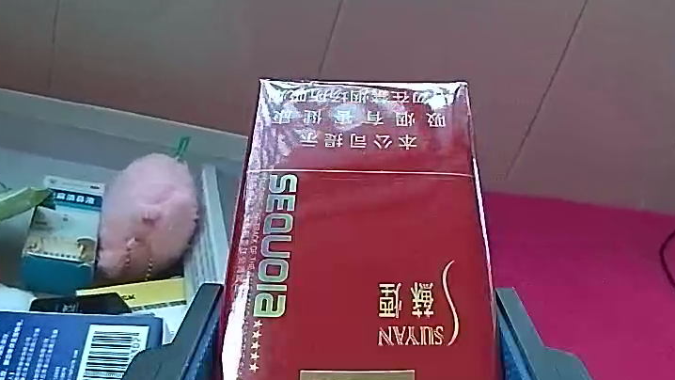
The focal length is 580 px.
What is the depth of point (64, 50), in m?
0.369
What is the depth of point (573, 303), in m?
0.408
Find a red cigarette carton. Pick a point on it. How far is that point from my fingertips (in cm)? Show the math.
Where the fingertips would meet: at (353, 316), depth ≈ 13.1 cm
Red cigarette carton: at (359, 327), depth ≈ 10.1 cm
Forward = object depth - fingertip depth = 10.1 - 13.1 = -3.0 cm
Right of the fingertips ≈ 0.1 cm
Down from the fingertips ≈ -0.6 cm
Distance = √(forward² + right² + down²) = √((-3.0)² + 0.1² + (-0.6)²) = 3.1 cm
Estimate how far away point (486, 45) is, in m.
0.445
